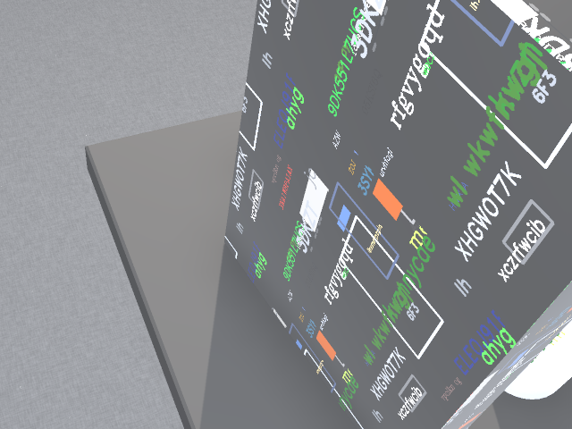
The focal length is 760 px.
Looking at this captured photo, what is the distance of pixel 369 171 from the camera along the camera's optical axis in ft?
1.07

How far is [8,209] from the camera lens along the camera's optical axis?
1.29m

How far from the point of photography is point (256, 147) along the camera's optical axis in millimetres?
411

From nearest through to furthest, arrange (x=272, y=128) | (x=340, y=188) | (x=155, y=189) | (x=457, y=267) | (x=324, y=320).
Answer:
1. (x=457, y=267)
2. (x=340, y=188)
3. (x=272, y=128)
4. (x=324, y=320)
5. (x=155, y=189)

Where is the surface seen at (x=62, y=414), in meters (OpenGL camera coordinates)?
(-0.327, -0.292, -1.106)

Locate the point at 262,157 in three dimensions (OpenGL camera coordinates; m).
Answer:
(-0.013, 0.031, -0.410)

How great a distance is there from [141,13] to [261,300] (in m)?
1.27

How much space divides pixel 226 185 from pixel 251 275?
0.261 ft

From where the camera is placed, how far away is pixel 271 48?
35.5 cm

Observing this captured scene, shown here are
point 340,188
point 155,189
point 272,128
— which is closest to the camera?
point 340,188

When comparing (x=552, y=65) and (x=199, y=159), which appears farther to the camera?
(x=199, y=159)

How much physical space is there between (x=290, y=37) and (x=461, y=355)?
0.518 ft

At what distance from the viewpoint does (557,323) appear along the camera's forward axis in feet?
1.04

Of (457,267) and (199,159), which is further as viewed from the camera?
(199,159)

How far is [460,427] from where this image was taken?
1.383ft

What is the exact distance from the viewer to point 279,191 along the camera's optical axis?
1.343ft

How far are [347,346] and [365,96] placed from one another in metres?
0.16

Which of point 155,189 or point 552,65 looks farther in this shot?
point 155,189

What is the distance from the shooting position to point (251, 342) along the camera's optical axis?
473 mm

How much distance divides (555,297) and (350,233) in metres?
0.12

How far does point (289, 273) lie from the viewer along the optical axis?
44.2cm

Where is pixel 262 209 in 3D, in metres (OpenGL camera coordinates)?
(-0.014, 0.003, -0.438)

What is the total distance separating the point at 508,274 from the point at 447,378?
0.273 ft
